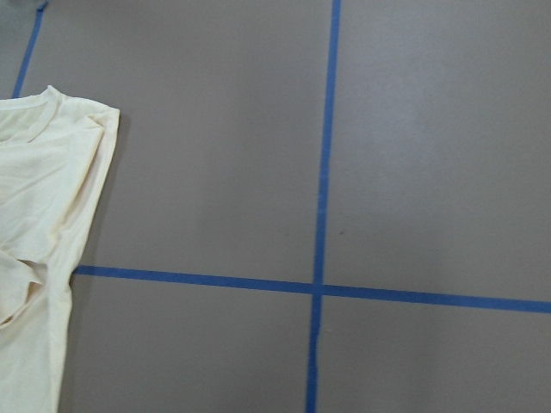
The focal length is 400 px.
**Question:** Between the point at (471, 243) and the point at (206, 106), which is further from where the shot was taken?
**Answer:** Looks like the point at (206, 106).

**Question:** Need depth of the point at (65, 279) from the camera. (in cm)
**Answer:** About 41.0 centimeters.

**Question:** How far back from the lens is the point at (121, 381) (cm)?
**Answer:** Close to 38.6 centimeters.

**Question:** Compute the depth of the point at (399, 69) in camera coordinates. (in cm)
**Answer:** It's about 43.6 centimeters away.

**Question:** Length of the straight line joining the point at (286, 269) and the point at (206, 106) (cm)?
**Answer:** Roughly 21.1 centimeters.

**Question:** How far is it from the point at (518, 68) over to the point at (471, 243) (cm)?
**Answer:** My estimate is 19.8 centimeters.

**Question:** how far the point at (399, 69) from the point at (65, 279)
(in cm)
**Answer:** 41.9 centimeters

